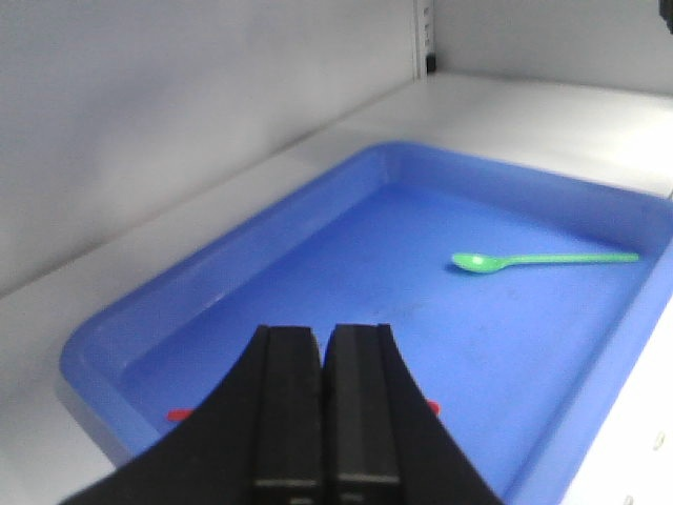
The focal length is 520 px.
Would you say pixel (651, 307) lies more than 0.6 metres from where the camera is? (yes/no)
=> No.
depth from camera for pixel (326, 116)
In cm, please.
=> Approx. 62 centimetres.
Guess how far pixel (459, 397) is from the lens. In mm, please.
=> Approx. 262 millimetres.
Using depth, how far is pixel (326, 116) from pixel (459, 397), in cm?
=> Approx. 42 centimetres.
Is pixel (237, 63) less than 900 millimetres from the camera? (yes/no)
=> Yes.
